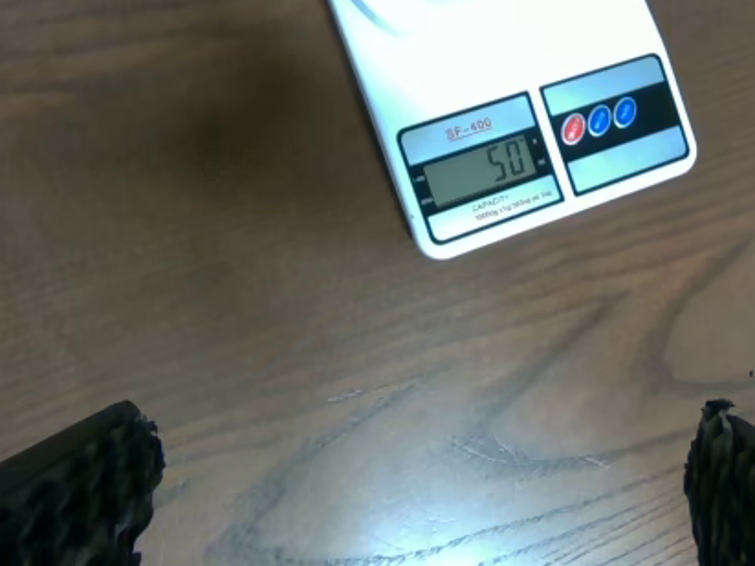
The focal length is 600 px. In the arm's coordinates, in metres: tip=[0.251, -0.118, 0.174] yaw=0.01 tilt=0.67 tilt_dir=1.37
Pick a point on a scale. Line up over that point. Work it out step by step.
Scale: pixel (501, 110)
Going straight down, the gripper lands at: (365, 387)
Gap right in the image ≈ 0.058 m
Gap up in the image ≈ 0.126 m
Image right, in the arm's axes = (cos(yaw), sin(yaw)) = (cos(0.01), sin(0.01)) = (1.000, 0.010)
Image up, in the arm's axes = (-sin(yaw), cos(yaw)) = (-0.010, 1.000)
Move = gap right × image right + gap up × image up = 0.058 × (1.000, 0.010) + 0.126 × (-0.010, 1.000) = (0.057, 0.127) m
Goal = tip + move = (0.251, -0.118) + (0.057, 0.127) = (0.308, 0.009) m
Distance to move = √(0.057² + 0.127²) = 0.139 m
Lined up before the move (within 0.02 m)? 0.139 ≥ 0.02, so no
